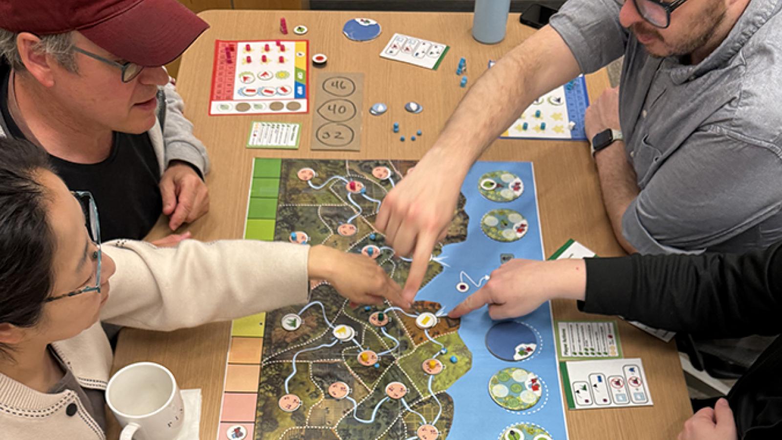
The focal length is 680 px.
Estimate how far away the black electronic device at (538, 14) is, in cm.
193.8
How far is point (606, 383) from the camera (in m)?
1.250
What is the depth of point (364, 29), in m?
1.877
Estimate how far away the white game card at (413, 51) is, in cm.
182.0
